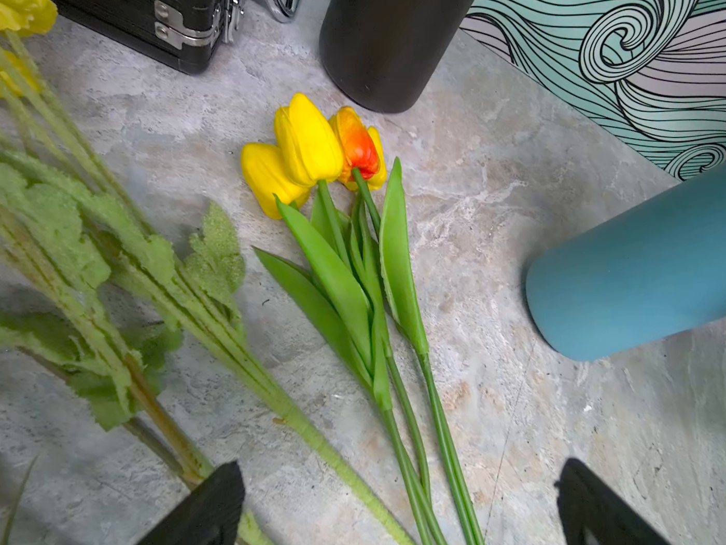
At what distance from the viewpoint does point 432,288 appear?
27.5 cm

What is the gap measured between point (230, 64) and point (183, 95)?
0.047m

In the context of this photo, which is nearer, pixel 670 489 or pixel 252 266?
pixel 252 266

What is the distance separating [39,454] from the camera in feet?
0.531

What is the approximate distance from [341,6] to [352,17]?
1.5 centimetres

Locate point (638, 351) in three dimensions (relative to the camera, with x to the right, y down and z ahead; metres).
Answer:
(0.305, 0.081, 0.354)

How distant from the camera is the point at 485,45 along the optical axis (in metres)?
0.499

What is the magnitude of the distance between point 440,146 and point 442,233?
9.7 centimetres

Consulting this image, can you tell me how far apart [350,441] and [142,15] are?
26.6 centimetres

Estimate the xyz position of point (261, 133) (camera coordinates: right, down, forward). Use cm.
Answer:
(-7.3, -9.5, 26.6)

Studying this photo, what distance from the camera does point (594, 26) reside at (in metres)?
0.457

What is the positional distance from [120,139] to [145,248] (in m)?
0.099

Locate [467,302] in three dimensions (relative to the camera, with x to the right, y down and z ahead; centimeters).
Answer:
(8.8, 2.4, 28.4)

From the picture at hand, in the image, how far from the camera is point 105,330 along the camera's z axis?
161 mm

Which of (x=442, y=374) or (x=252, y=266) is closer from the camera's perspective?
(x=252, y=266)

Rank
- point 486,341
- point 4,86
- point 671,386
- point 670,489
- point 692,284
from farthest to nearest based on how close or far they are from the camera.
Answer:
point 671,386 > point 670,489 > point 486,341 > point 692,284 > point 4,86

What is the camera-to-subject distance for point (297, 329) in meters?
0.222

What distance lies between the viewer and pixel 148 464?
0.173m

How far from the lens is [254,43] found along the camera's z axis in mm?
295

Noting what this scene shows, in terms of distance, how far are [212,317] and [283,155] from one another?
0.303 feet

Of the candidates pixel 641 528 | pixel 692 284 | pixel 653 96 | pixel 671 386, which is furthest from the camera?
pixel 653 96

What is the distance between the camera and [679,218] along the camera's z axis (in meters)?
0.205
